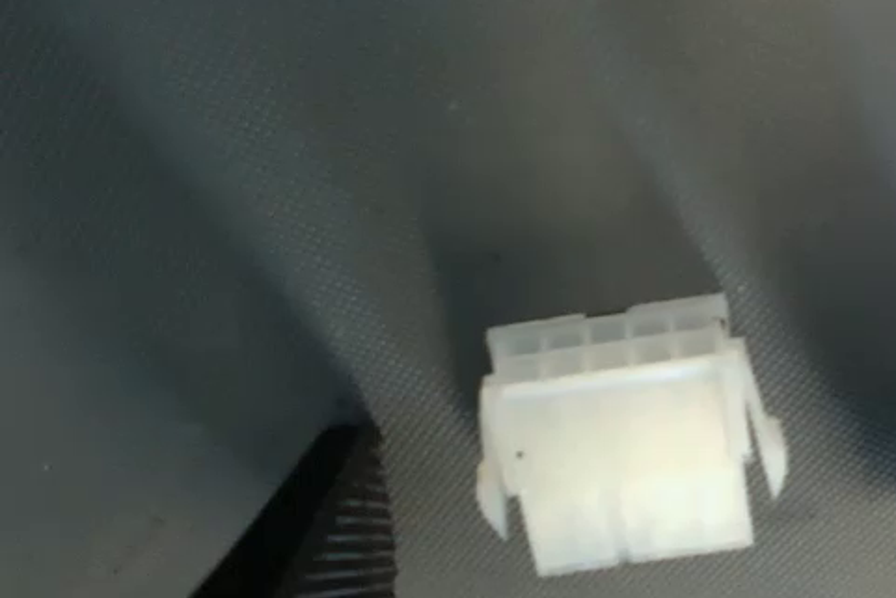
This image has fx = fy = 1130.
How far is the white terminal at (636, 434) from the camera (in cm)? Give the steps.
Real size ≈ 3.0 cm
Opposite edges: (483, 457), (770, 415)
Apparent size = sqrt((770 - 483)^2 + (457 - 415)^2) = 290 px
Depth = focal length * real size / apparent size = 1130 * 3.0 / 290 = 11.7 cm
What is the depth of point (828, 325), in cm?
12.0
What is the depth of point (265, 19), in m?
0.10
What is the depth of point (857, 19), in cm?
10.5
